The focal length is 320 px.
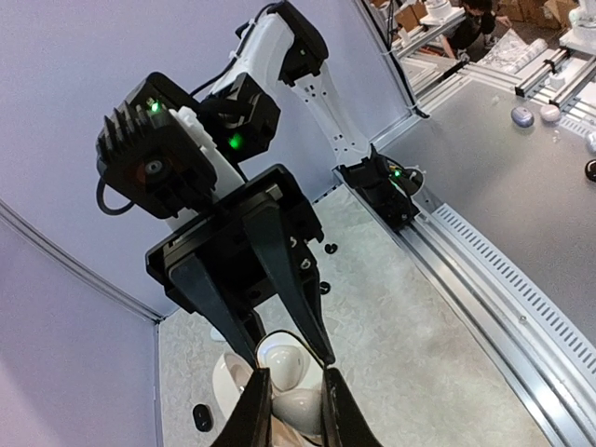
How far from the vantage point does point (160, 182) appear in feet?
0.394

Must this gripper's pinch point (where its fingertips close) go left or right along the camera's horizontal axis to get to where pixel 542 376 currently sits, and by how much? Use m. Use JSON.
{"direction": "right", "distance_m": 0.339}

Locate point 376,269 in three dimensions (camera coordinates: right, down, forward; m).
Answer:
(0.156, 0.096, 0.590)

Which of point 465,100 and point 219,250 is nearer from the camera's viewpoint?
point 219,250

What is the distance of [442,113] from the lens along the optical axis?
75.3cm

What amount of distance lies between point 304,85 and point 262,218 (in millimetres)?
392

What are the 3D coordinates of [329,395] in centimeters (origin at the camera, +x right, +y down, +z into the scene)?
(0.9, 4.7, 7.5)

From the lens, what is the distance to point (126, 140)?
9.8 centimetres

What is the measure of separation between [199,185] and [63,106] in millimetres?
688

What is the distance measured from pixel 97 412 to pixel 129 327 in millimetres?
319

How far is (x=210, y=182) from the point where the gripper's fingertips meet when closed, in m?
0.091

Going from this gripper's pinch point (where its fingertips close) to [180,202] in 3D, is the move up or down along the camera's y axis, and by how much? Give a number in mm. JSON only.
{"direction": "up", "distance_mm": 60}

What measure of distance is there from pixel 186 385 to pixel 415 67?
1197mm

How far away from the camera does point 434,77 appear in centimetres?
87.7

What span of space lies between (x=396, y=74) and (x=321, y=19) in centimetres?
24.7

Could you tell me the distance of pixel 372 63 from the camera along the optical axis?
0.721m

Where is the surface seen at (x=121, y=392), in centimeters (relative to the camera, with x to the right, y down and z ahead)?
(-43.9, 43.7, 63.6)

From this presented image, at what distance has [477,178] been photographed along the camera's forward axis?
57.3cm

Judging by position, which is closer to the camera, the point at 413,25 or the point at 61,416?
the point at 61,416

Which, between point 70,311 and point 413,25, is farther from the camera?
point 413,25

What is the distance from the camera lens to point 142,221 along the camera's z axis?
30.35 inches

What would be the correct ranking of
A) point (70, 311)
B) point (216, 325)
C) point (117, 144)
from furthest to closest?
point (70, 311) → point (216, 325) → point (117, 144)

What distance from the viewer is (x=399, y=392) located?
420 mm

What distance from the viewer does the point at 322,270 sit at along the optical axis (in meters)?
0.668

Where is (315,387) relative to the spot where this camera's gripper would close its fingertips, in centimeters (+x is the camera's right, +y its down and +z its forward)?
(0.7, 0.7, 0.8)

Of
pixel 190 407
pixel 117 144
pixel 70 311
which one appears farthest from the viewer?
pixel 70 311

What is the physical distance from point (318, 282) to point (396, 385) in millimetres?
361
